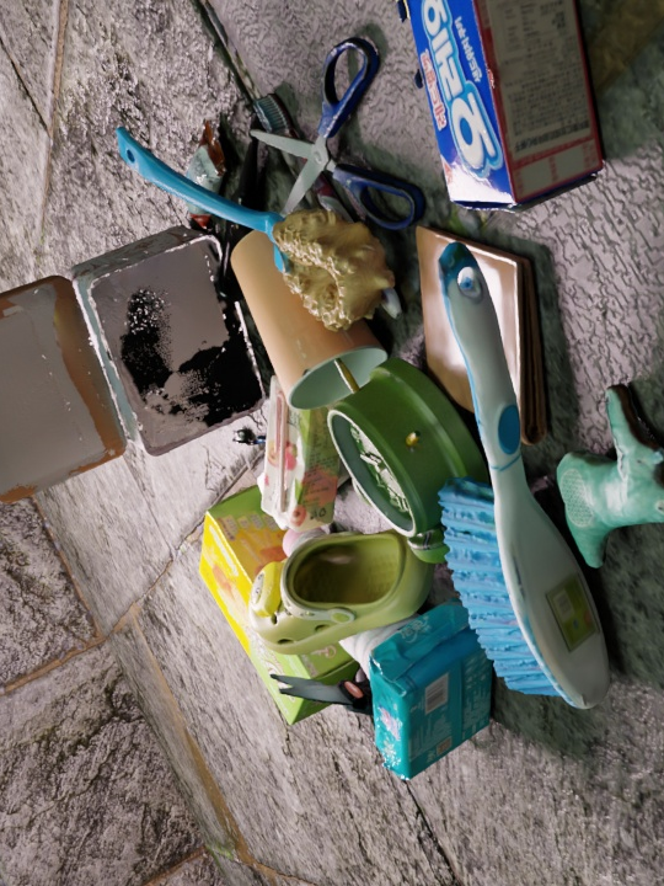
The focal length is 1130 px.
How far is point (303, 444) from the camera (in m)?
0.883
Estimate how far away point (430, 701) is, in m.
0.835
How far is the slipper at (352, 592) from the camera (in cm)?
89.2
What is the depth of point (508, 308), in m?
0.656
